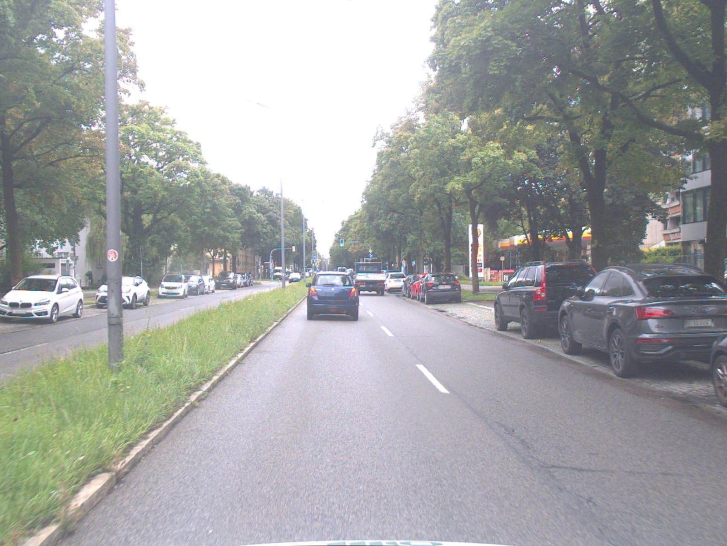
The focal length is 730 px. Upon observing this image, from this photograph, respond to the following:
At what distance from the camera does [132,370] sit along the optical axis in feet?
26.4

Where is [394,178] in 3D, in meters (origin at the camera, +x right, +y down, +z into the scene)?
(1.95, -5.73, 46.67)

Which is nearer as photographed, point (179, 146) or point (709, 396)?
point (709, 396)

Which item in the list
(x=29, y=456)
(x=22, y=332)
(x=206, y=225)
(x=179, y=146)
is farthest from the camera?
(x=206, y=225)

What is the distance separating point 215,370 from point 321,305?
1261 centimetres

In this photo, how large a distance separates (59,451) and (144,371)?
8.93 ft

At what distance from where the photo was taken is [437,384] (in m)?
10.3

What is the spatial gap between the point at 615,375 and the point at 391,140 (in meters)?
38.7

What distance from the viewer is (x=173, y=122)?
52.1 m

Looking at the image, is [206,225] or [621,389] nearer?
[621,389]

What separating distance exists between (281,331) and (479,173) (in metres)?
18.1

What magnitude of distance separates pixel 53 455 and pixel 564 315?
464 inches

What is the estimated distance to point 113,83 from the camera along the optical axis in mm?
8541

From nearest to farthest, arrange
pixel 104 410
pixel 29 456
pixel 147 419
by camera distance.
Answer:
1. pixel 29 456
2. pixel 104 410
3. pixel 147 419

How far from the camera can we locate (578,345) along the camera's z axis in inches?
561

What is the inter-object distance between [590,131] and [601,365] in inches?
527

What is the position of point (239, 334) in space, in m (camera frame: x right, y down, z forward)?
(-2.30, 1.09, 13.59)

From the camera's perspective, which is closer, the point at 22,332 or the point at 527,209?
the point at 22,332

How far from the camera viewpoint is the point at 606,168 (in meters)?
20.9

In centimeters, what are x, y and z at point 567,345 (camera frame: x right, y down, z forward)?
(402, 136, 1461)

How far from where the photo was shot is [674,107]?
896 inches

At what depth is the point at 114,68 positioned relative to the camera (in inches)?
335

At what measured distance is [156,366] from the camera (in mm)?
8384
